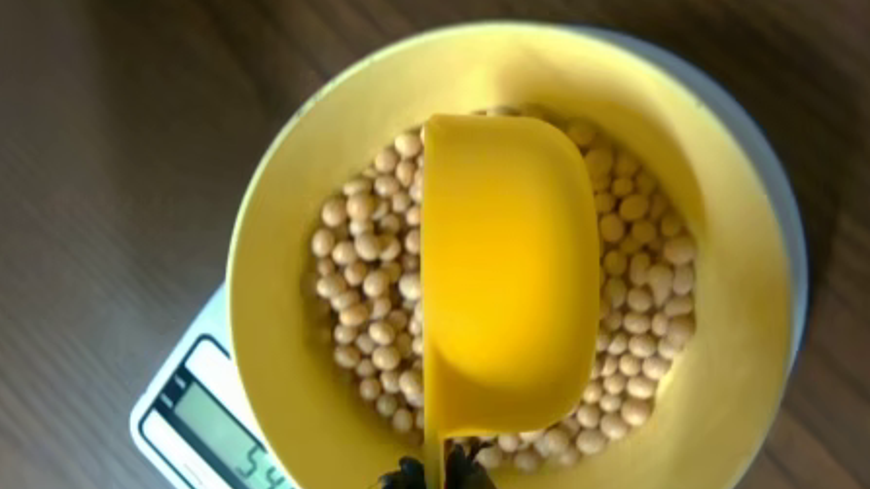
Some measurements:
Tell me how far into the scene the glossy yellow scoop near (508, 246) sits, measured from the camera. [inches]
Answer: 3.9 inches
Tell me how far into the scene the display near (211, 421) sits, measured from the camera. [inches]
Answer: 8.9 inches
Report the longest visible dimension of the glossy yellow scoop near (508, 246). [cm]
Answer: 5.3 centimeters
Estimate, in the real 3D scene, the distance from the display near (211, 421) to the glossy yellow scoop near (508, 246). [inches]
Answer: 6.4 inches
